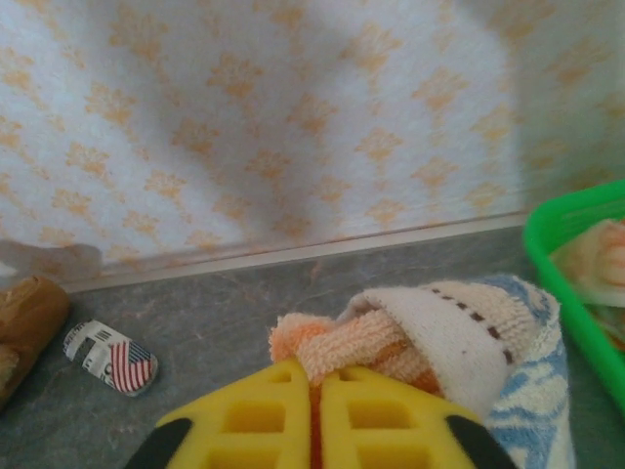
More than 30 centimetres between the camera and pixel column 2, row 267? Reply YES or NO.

YES

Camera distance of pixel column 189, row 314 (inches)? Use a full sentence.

From where the picture was taken, pixel column 189, row 314 is about 22.4 inches away.

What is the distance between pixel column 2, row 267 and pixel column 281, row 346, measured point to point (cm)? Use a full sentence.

The 3D distance between pixel column 2, row 267 and pixel column 281, row 346 comes to 75.5 centimetres.

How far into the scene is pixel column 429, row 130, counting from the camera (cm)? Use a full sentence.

From the lens, pixel column 429, row 130 is about 45.9 centimetres away.

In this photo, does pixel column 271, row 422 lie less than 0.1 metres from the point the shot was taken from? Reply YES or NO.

YES

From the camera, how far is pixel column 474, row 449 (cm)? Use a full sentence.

From the viewpoint of this photo, pixel column 474, row 449 is 5.5 centimetres away.

